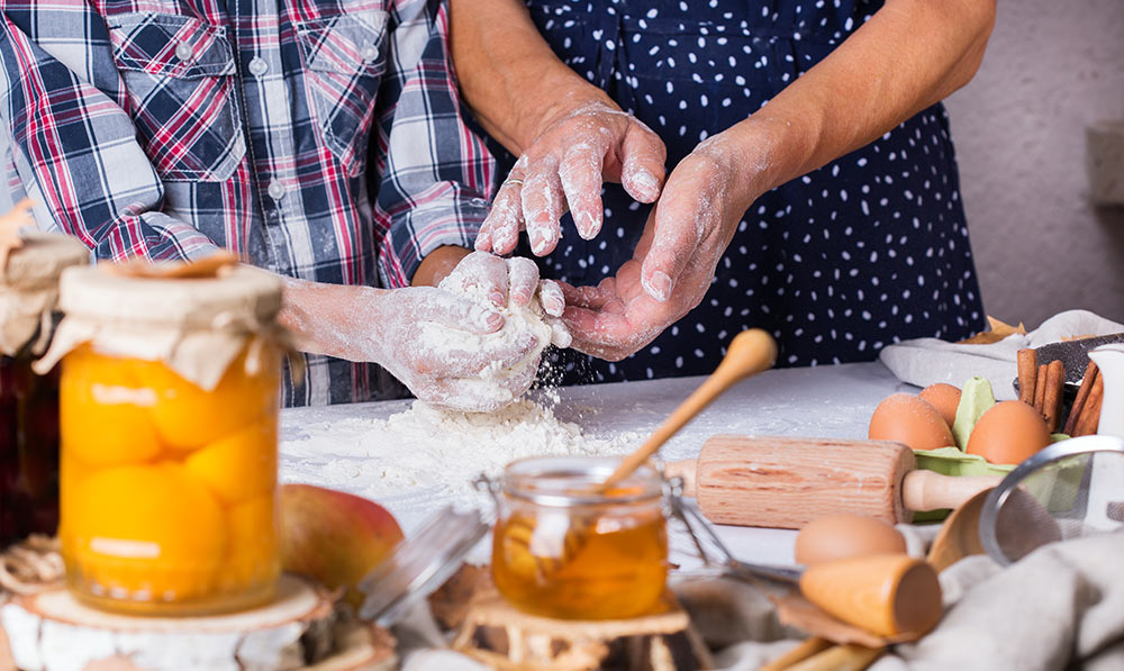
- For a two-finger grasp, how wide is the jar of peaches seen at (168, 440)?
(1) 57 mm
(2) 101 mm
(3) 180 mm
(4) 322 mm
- 2
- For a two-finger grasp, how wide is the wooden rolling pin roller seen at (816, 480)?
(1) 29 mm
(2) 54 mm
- 2
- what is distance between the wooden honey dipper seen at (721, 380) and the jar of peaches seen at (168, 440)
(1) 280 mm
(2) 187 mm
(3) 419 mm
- 1
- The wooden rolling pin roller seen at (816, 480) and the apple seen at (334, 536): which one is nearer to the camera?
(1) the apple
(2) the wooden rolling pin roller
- 1
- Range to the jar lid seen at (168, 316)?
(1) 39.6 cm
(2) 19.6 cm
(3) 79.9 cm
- 3
